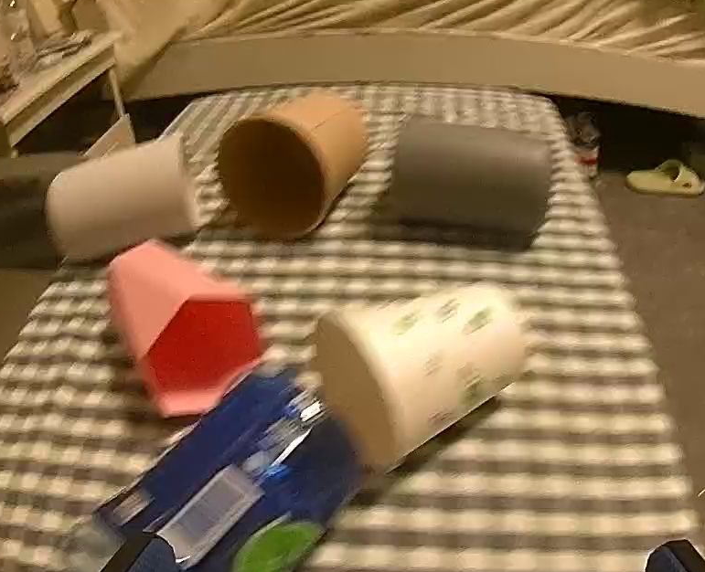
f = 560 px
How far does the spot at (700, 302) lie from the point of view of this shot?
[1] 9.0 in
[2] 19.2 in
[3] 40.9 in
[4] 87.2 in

[3] 40.9 in

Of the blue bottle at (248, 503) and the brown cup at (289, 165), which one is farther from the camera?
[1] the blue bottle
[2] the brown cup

[2] the brown cup

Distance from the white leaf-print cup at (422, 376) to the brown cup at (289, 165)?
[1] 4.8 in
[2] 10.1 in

[2] 10.1 in

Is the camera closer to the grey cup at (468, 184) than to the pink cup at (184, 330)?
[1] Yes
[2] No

[2] No

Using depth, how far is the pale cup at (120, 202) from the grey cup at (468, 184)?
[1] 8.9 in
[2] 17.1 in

[1] 8.9 in

